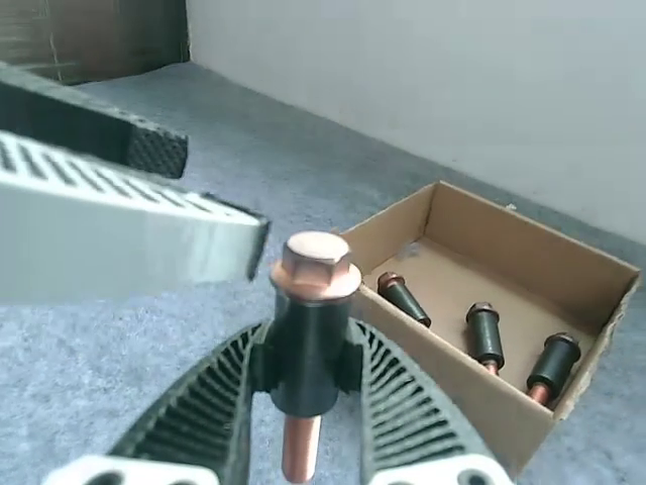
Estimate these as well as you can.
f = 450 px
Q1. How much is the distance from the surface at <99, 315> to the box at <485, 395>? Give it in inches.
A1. ~9.0 in

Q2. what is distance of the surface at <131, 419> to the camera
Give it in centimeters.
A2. Around 22.8 cm.

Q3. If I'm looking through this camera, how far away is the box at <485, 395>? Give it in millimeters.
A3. Roughly 216 mm.

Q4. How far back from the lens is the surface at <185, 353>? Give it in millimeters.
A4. I'd say 264 mm.

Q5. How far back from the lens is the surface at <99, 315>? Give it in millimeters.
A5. About 282 mm.

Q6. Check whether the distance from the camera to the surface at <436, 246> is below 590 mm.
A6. yes

